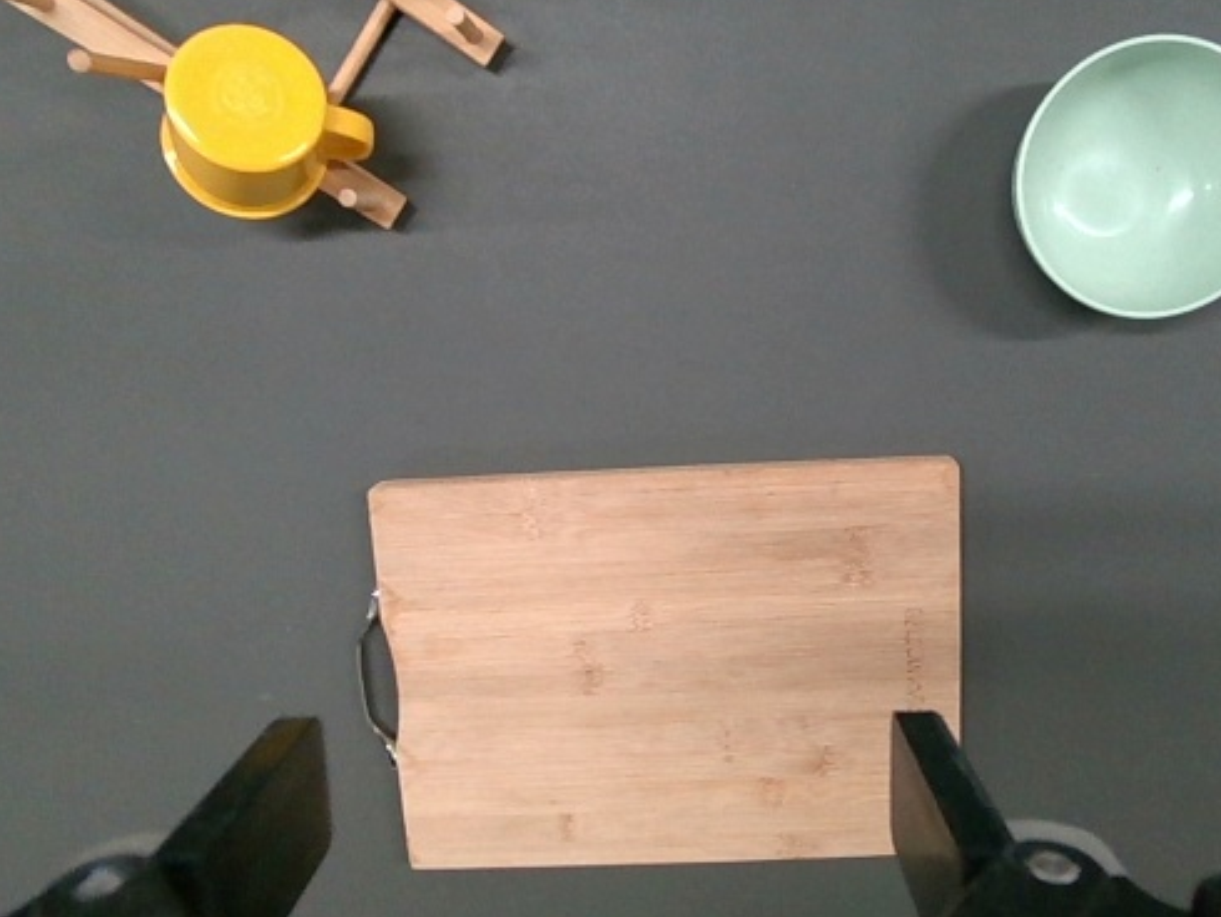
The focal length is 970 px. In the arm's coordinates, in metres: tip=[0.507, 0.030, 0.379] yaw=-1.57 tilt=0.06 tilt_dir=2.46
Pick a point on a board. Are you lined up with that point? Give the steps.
Board: at (666, 654)
Where the gripper would land: (679, 431)
Offset right in the image: about -0.010 m
Offset up in the image: about -0.126 m
Image right, in the arm's axes = (cos(yaw), sin(yaw)) = (cos(-1.57), sin(-1.57)) = (0.001, -1.000)
Image up, in the arm's axes = (-sin(yaw), cos(yaw)) = (1.000, 0.001)
Move = offset right * image right + offset up * image up = -0.010 * (0.001, -1.000) + (-0.126) * (1.000, 0.001) = (-0.126, 0.010) m
Target = tip + move = (0.507, 0.030) + (-0.126, 0.010) = (0.381, 0.040) m
Distance to move = sqrt((-0.126)^2 + 0.010^2) = 0.126 m
Lined up (within 0.02 m)? 0.126 >= 0.02, so no
